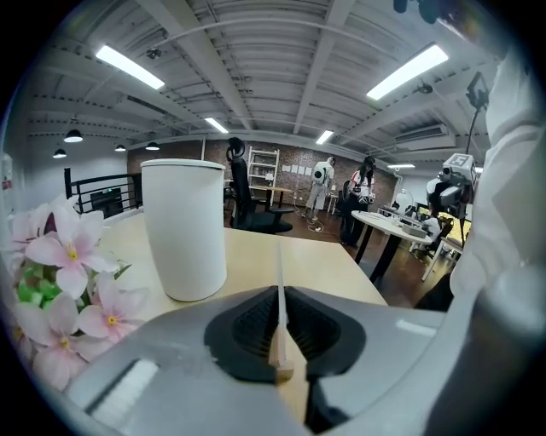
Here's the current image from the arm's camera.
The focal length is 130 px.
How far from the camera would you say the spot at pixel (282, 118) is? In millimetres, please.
Around 3275 mm.
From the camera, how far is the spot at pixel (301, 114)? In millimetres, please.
Depth: 2503 mm.
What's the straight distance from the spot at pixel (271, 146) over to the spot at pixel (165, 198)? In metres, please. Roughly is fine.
They're about 4.93 m apart.
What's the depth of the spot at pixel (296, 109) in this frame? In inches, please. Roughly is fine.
About 106 in from the camera.
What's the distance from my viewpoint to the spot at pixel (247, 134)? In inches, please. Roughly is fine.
161 in.
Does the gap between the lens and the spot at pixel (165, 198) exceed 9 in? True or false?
false
